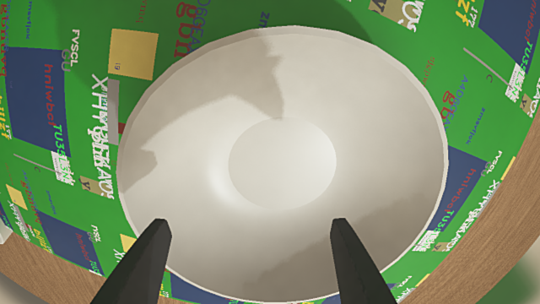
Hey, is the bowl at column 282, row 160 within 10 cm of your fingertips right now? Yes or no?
Yes.
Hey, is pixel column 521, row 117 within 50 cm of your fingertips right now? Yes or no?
Yes.
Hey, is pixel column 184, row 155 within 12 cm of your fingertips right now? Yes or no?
Yes.
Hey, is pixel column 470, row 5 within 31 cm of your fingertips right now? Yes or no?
Yes.
